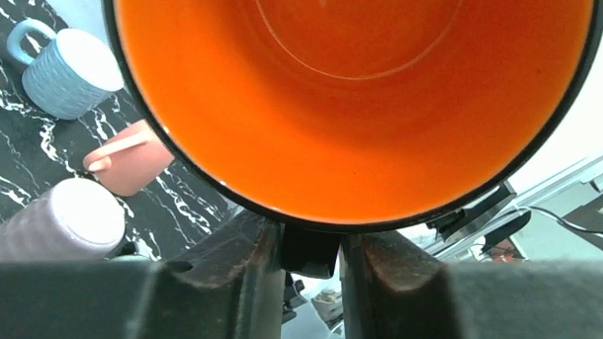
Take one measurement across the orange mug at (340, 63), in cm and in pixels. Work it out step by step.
Actual size ≈ 9.3 cm
Endpoints: (121, 63), (590, 63)
Apparent size = 590 - 121 = 469 px
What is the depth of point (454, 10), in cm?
12.5
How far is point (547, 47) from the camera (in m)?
0.09
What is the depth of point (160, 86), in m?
0.10
